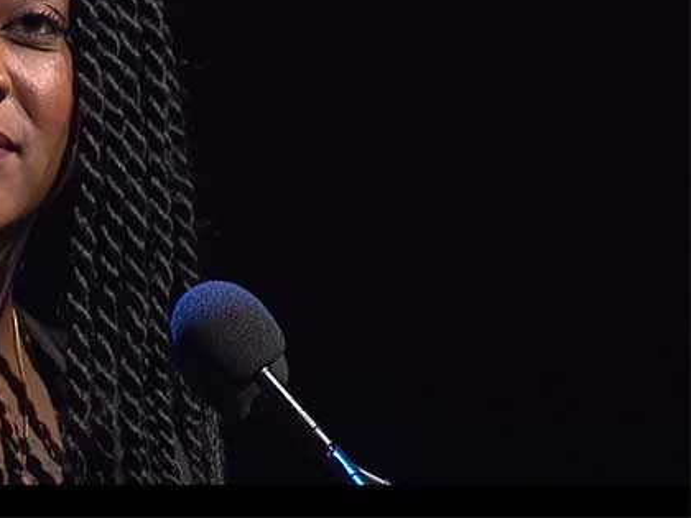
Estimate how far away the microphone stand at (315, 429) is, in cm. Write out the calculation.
Opposite edges: (260, 370), (382, 485)
Actual size parallel to the image plane ~ 7.2 cm
Size in pixels = sqrt((382 - 260)**2 + (485 - 370)**2) = 168 px
Focal length ~ 10200 px
Distance from the camera = focal length * actual size / size in pixels = 10200 * 7.2 / 168 = 437.1 cm
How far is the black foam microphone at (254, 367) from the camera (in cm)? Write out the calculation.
Opposite edges: (209, 281), (351, 484)
Actual size parallel to the image plane ~ 10.7 cm
Size in pixels = sqrt((351 - 209)**2 + (484 - 281)**2) = 248 px
Distance from the camera = focal length * actual size / size in pixels = 10200 * 10.7 / 248 = 440.1 cm
